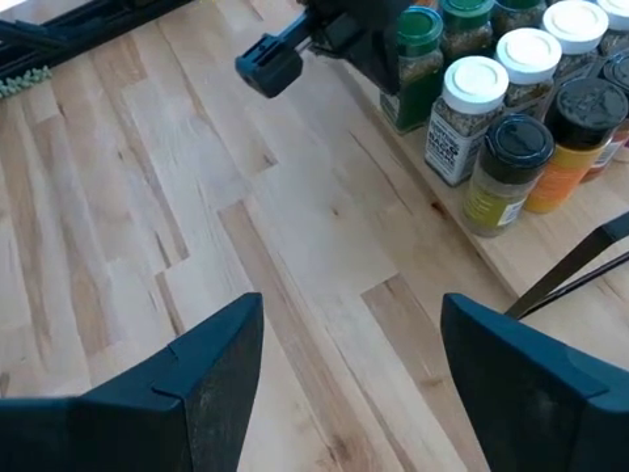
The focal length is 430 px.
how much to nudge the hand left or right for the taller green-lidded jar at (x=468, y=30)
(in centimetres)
right: 11.2 centimetres
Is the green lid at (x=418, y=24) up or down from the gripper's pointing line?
up
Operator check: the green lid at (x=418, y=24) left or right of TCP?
right
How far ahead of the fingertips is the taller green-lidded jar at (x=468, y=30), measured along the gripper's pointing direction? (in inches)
about 11.0 inches
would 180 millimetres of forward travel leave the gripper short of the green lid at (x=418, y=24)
yes
